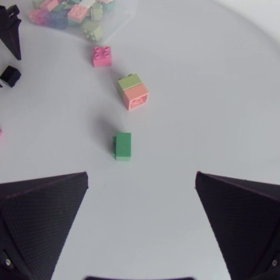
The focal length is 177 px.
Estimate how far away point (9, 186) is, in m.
0.048
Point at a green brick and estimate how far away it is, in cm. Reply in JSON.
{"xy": [122, 145], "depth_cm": 21.8}
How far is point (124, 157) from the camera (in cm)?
21.7
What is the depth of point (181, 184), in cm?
24.2
